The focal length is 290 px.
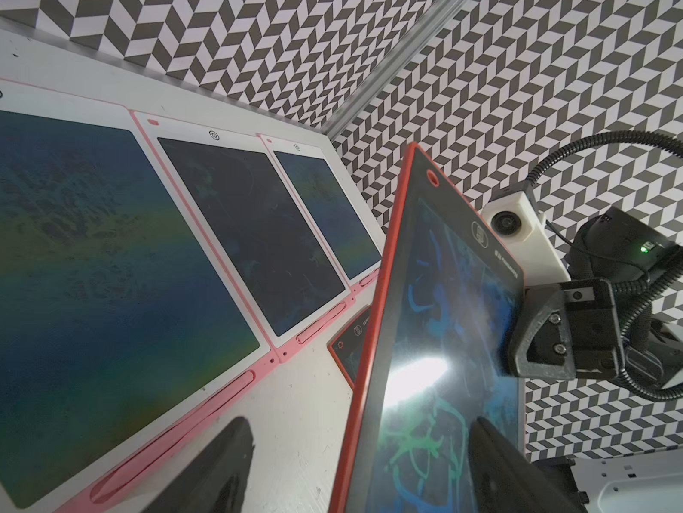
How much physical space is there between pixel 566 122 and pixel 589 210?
17.8 cm

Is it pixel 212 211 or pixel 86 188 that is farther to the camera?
pixel 212 211

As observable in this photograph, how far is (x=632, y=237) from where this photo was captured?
0.241m

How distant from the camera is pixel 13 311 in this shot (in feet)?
0.557

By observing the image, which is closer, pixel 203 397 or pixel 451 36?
pixel 203 397

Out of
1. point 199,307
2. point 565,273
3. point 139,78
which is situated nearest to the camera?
point 565,273

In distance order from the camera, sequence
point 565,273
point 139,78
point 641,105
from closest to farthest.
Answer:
point 565,273 < point 139,78 < point 641,105

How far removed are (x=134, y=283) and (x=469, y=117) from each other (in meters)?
0.688

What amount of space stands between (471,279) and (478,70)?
63.3 centimetres

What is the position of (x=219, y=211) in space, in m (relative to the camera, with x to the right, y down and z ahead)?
(-0.147, -0.050, 0.344)

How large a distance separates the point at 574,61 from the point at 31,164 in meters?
0.802

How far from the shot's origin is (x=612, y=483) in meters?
0.348

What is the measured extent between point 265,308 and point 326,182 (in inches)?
14.51

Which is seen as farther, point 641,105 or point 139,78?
point 641,105

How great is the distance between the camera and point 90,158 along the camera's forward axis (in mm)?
257

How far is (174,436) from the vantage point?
0.660ft

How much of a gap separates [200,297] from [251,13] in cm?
34.8

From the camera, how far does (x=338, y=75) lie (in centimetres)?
60.5

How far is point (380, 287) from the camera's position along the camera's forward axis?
0.102 metres

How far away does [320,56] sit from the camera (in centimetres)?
52.6

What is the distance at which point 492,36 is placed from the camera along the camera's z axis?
598 mm

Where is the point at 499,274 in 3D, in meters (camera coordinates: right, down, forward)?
(0.099, 0.011, 0.185)

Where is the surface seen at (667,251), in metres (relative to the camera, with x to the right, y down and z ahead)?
(0.260, -0.004, 0.236)
